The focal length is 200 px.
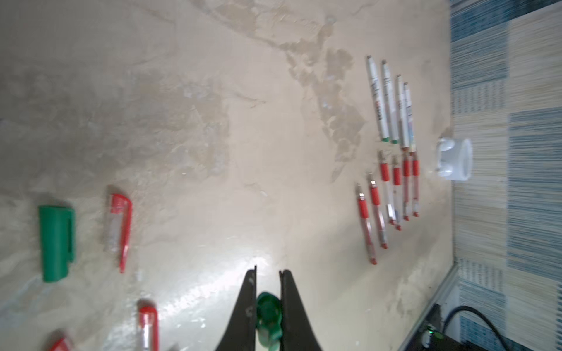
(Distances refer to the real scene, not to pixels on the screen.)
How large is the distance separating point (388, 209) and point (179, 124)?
36.8 cm

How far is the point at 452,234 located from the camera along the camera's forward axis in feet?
1.95

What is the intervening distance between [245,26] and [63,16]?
0.13m

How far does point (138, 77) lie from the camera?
0.471 feet

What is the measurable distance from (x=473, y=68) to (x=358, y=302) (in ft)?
2.22

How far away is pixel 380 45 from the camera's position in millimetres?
331

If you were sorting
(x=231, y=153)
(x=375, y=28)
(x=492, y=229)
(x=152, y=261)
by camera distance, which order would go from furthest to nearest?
(x=492, y=229), (x=375, y=28), (x=231, y=153), (x=152, y=261)

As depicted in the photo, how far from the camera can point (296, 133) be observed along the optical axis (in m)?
0.23

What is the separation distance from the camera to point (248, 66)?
0.19 m

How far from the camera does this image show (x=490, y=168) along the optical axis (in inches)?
21.86

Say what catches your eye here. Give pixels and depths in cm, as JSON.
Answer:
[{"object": "green cap", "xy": [268, 312], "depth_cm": 6.8}]

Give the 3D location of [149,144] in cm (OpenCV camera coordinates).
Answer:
(-9.1, -1.7, 14.9)

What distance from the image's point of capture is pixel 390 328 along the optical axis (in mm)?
381

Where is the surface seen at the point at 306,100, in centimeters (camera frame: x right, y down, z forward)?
(4.4, -7.8, 23.8)

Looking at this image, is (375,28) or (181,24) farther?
(375,28)

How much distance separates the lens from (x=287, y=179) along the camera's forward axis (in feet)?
0.74

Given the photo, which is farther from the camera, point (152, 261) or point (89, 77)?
point (152, 261)

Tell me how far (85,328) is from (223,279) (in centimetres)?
9.6
